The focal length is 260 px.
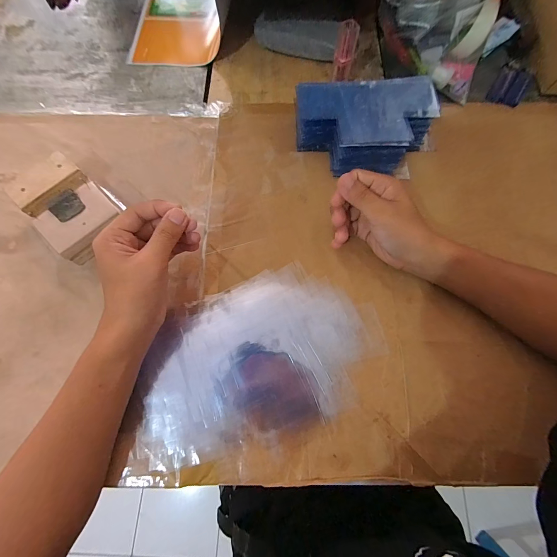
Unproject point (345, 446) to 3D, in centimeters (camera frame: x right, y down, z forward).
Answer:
(7.1, 17.6, 27.7)

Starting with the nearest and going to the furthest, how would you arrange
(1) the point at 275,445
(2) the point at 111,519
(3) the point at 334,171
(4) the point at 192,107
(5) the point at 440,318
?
1. (1) the point at 275,445
2. (5) the point at 440,318
3. (3) the point at 334,171
4. (4) the point at 192,107
5. (2) the point at 111,519

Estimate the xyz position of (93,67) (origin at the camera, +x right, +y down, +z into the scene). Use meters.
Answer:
(-0.316, -0.360, 0.449)

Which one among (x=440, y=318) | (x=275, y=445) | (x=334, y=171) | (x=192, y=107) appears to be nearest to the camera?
(x=275, y=445)

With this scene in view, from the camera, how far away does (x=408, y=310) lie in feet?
1.016

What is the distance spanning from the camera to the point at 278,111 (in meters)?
0.413

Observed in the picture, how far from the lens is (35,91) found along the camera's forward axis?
43.3cm

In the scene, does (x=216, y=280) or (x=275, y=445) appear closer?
(x=275, y=445)

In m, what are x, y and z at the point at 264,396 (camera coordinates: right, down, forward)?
(-0.015, 0.126, 0.281)

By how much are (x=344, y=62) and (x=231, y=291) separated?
368mm

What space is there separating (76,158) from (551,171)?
68.6 centimetres

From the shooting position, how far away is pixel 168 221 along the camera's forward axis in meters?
0.247

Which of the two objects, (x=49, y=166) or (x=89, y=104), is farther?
(x=89, y=104)

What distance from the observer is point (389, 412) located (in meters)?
0.285

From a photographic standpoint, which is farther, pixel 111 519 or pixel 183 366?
pixel 111 519

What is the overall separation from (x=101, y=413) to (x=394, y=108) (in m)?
0.458

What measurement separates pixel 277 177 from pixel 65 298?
0.303 meters

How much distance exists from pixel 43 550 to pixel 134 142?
452mm

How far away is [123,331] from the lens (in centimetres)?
22.7

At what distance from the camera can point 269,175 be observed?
36.9 centimetres

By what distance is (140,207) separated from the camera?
24.3 cm

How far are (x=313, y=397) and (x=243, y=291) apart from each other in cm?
14.1

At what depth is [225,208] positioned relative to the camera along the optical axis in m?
0.349
